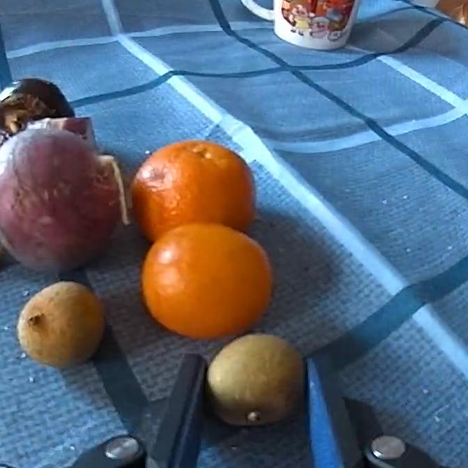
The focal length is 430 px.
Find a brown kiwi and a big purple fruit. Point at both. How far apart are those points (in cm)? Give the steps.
Brown kiwi: pixel (255, 379), depth ~ 10.5 cm
Big purple fruit: pixel (51, 200), depth ~ 11.7 cm
Difference in the image plane ~ 7.8 cm
Depth difference = 11.7 - 10.5 = 1.2 cm
Straight-line distance = sqrt(difference in the image plane**2 + depth difference**2) = sqrt(7.8**2 + 1.2**2) = 7.9 cm
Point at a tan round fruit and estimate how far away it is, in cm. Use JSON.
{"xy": [61, 323], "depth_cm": 11.0}
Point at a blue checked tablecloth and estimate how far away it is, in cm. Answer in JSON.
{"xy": [407, 146], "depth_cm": 25.0}
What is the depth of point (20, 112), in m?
0.17
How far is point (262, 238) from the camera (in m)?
0.17
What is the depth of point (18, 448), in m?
0.10
